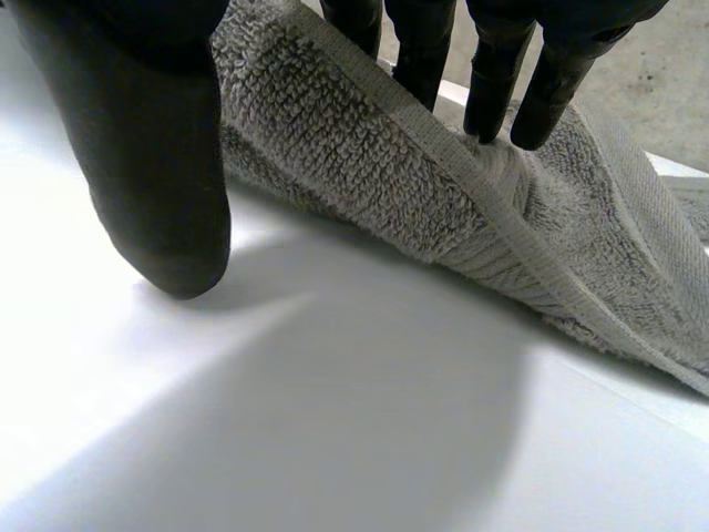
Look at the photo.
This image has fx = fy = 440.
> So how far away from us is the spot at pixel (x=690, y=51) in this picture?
approx. 0.490 meters
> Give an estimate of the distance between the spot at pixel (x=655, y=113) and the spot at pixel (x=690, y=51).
approx. 0.069 meters
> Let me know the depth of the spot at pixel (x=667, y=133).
approx. 0.526 meters
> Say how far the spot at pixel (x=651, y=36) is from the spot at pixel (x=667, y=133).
approx. 0.115 meters
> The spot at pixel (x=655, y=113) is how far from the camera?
approx. 0.525 meters
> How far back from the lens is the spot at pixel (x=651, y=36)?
approx. 0.504 meters
